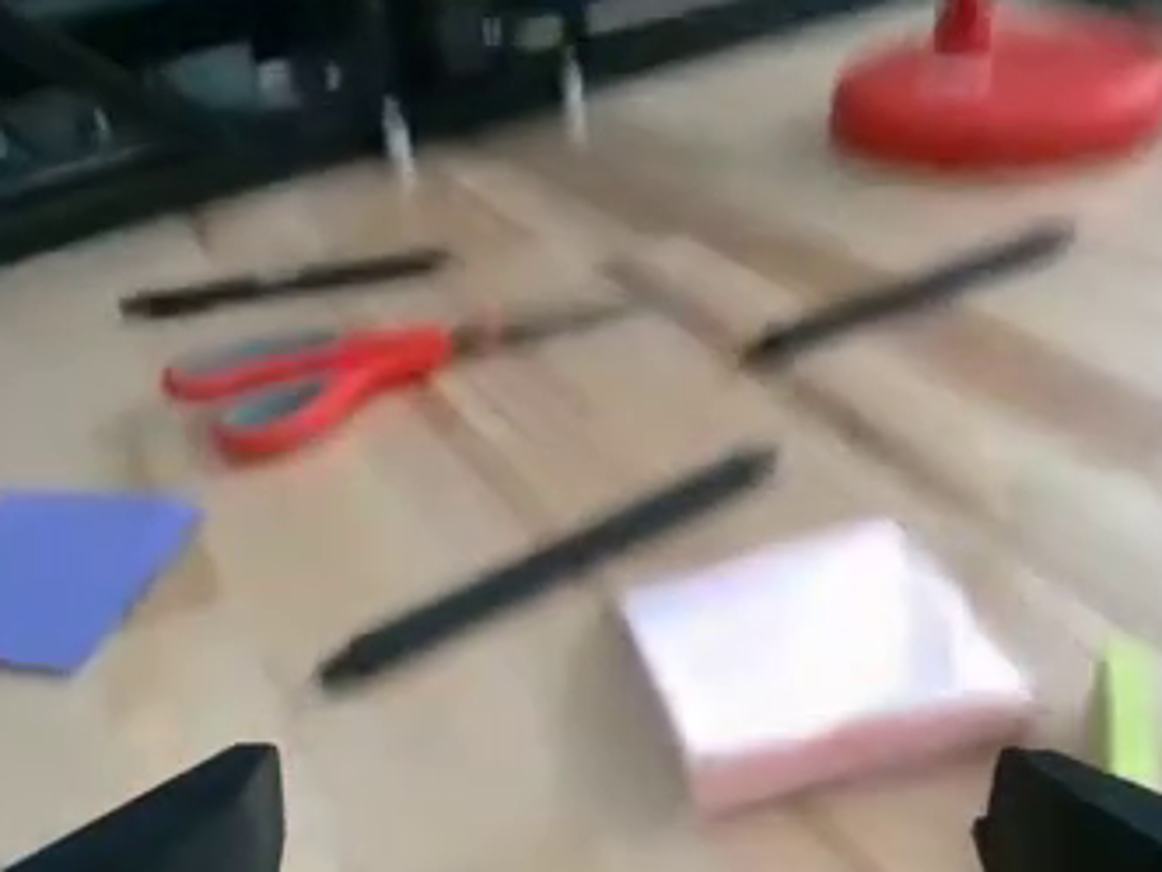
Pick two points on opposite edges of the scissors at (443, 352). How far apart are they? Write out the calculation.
Physical size: about 15.5 cm
Endpoints: (219, 409), (627, 307)
Size in pixels = sqrt((627 - 219)^2 + (409 - 307)^2) = 421 px
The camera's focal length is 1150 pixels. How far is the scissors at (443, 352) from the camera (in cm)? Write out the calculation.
Depth = focal length * physical size / size in pixels = 1150 * 15.5 / 421 = 42.3 cm
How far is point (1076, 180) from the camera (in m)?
0.465
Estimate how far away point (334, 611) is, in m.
0.313
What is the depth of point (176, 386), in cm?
40.0
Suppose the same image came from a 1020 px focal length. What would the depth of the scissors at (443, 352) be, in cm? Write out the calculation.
Depth = focal length * physical size / size in pixels = 1020 * 15.5 / 421 = 37.6 cm
